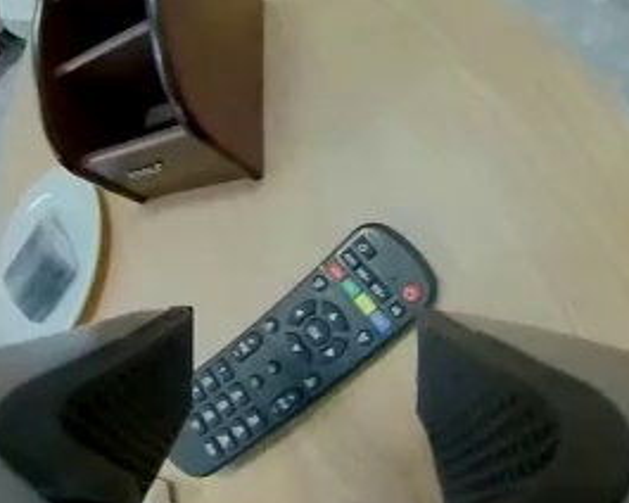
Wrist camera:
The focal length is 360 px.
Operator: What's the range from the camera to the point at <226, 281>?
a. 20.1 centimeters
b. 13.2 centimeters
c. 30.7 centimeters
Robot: a. 20.1 centimeters
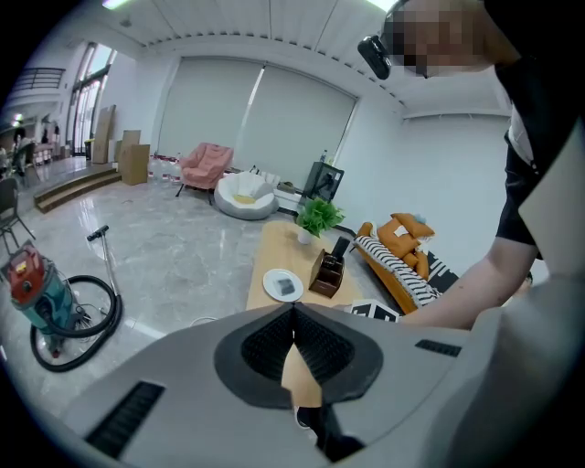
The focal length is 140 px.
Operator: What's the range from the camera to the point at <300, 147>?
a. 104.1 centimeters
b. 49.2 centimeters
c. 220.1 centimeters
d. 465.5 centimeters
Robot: c. 220.1 centimeters
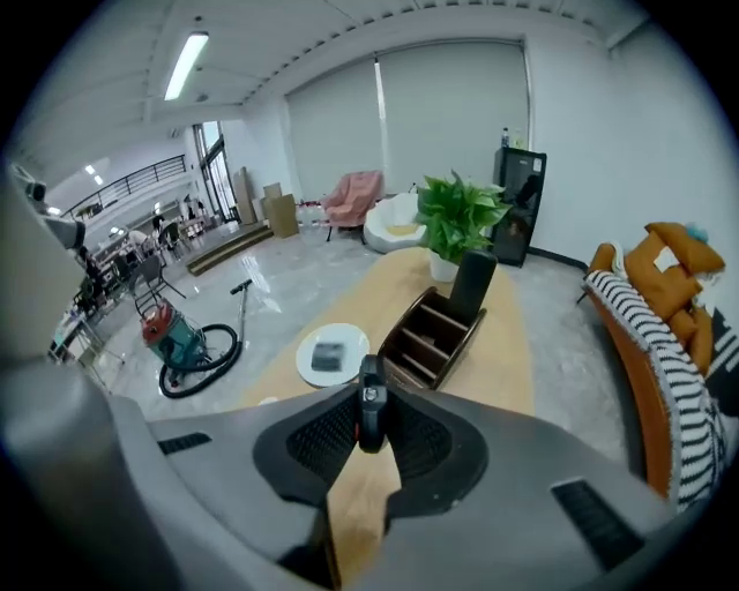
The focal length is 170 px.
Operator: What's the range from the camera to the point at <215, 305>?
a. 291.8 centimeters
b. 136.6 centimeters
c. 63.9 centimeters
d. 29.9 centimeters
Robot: b. 136.6 centimeters
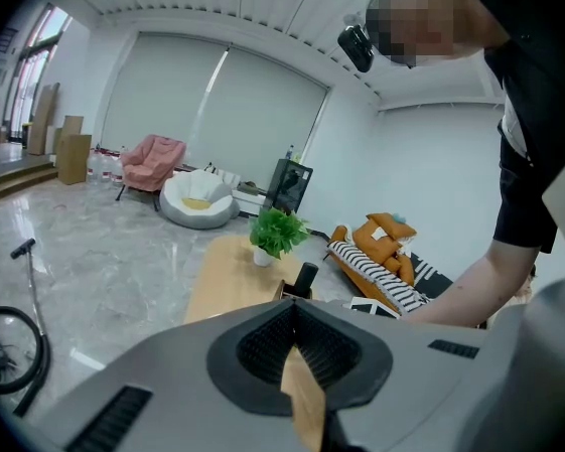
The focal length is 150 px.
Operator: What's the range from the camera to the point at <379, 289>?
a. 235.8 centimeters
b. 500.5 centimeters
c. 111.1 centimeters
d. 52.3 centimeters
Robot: c. 111.1 centimeters
